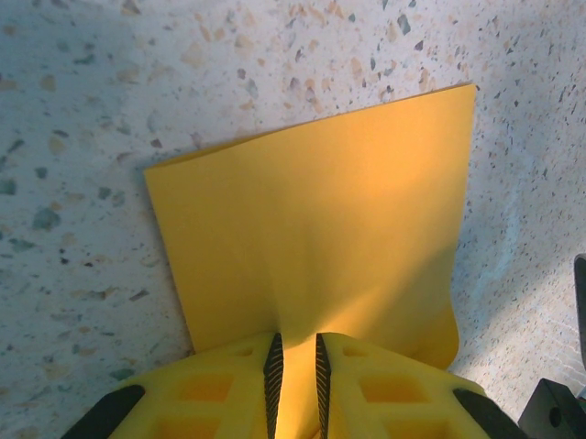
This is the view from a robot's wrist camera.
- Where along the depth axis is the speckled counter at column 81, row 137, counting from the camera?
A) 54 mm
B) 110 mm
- A) 54 mm
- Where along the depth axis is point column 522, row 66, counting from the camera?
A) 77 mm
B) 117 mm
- B) 117 mm
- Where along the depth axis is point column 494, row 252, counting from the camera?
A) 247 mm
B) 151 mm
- B) 151 mm
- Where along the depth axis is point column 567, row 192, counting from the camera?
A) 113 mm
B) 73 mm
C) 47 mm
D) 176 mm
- D) 176 mm
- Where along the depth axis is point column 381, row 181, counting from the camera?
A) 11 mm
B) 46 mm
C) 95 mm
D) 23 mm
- C) 95 mm
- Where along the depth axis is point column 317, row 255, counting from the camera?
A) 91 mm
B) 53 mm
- A) 91 mm
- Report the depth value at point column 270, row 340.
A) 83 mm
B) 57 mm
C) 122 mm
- A) 83 mm
